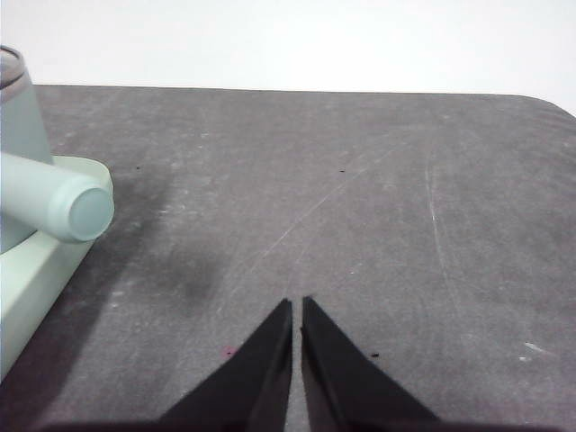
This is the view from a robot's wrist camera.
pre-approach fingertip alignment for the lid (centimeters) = left: 18; up: 7
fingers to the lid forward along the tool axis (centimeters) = 16
